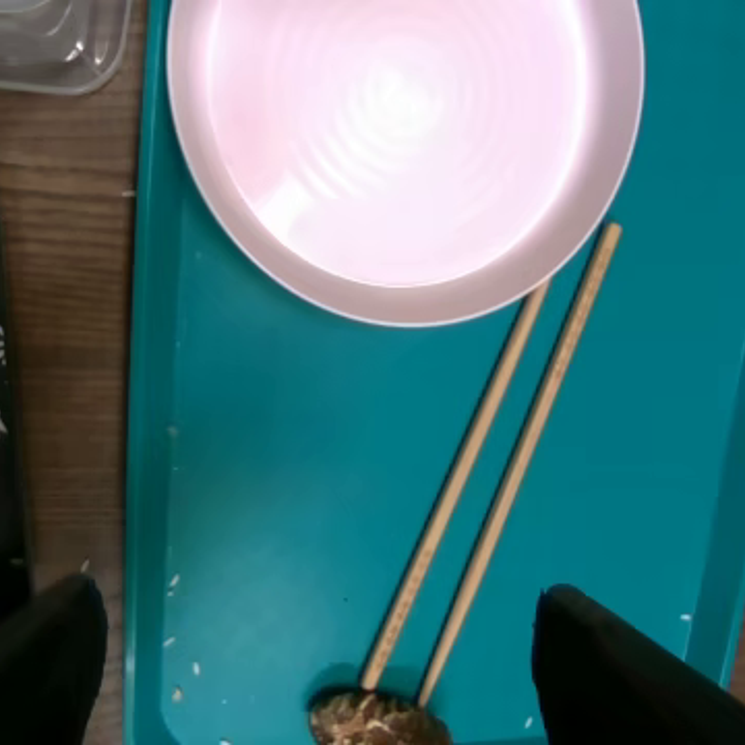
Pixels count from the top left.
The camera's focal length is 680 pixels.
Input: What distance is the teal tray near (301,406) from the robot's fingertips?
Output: ~190 mm
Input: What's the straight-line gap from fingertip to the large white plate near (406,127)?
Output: ~221 mm
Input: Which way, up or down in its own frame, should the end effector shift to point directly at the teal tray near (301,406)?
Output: down
